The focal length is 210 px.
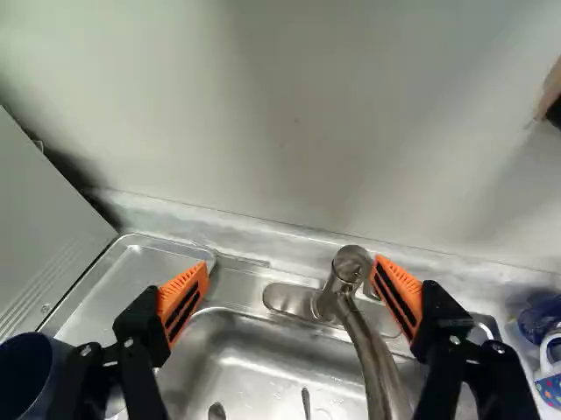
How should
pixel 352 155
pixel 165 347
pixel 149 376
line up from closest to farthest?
pixel 149 376 → pixel 165 347 → pixel 352 155

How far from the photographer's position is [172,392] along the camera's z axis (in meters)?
0.392

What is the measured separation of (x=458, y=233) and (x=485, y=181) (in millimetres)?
106

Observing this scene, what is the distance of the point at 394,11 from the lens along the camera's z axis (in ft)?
0.554

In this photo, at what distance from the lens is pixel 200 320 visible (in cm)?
40.0

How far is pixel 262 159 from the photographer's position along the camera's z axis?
0.313 metres

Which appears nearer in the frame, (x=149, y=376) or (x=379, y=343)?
(x=149, y=376)

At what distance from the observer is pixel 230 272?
1.461 feet

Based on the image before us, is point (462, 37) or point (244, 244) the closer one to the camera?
point (462, 37)

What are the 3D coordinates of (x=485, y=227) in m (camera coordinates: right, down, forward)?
(0.300, 0.014, 0.315)

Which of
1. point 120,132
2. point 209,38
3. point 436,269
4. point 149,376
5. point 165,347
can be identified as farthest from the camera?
point 436,269

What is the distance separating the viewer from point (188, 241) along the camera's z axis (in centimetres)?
48.0

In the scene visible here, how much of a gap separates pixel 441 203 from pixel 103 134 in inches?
21.33

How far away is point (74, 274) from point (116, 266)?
7.0 cm

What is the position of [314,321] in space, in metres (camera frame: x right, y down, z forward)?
(0.047, 0.188, 0.379)

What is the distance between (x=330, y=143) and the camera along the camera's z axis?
10.65 inches

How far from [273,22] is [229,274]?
40.7cm

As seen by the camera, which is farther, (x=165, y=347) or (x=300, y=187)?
(x=300, y=187)

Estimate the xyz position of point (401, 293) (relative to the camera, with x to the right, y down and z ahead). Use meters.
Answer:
(0.074, 0.049, 0.137)

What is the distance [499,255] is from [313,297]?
0.330 meters

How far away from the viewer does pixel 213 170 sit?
13.85 inches

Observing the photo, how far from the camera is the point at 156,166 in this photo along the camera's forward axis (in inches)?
14.80

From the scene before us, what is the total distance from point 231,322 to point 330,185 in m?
0.369
